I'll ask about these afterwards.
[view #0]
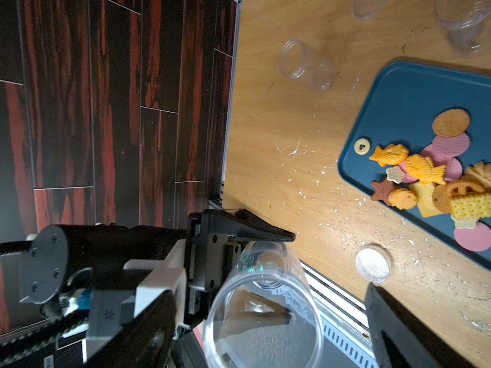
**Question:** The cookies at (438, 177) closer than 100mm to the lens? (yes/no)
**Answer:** No.

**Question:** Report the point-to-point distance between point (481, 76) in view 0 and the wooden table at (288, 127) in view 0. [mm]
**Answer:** 358mm.

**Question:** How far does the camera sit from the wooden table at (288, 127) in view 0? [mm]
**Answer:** 541mm.

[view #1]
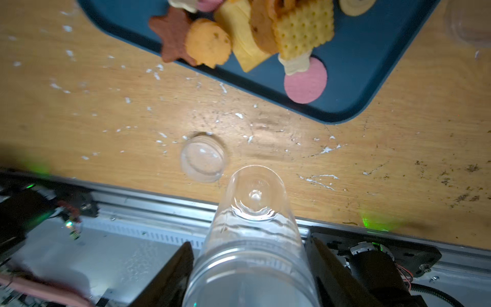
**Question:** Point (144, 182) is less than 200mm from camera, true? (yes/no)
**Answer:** No.

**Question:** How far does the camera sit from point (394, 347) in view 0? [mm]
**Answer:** 74mm.

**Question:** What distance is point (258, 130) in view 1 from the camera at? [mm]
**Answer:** 217mm.

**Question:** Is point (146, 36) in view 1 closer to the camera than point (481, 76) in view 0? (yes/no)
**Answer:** Yes.

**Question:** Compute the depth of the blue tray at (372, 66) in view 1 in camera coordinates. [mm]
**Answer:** 165mm.

